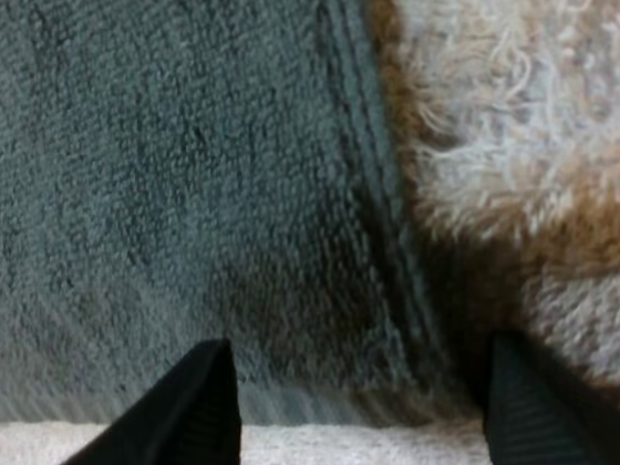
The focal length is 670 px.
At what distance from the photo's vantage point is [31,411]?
0.194m

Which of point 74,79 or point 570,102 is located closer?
point 570,102

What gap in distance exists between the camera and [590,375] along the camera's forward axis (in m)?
0.109

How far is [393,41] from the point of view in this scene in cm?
11.1

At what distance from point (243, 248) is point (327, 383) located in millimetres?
32

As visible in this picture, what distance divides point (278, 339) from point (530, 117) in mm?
65

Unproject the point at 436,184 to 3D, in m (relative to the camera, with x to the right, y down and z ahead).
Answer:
(0.021, -0.008, 0.114)

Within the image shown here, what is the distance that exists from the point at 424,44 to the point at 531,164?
26mm

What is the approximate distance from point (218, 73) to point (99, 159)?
0.041 metres

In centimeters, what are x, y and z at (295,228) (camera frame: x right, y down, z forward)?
(-0.3, -0.1, 12.9)

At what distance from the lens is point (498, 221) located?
0.110 m

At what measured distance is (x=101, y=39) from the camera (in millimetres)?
140

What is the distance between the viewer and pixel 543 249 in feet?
0.354

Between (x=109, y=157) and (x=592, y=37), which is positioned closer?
(x=592, y=37)

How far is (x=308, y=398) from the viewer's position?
13.8cm

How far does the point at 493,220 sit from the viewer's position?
110 millimetres

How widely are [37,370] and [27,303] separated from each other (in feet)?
0.067

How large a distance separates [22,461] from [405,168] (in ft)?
0.565

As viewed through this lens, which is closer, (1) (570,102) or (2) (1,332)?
(1) (570,102)

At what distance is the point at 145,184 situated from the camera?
0.483ft

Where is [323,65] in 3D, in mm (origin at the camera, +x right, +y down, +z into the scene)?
(2, -29, 116)
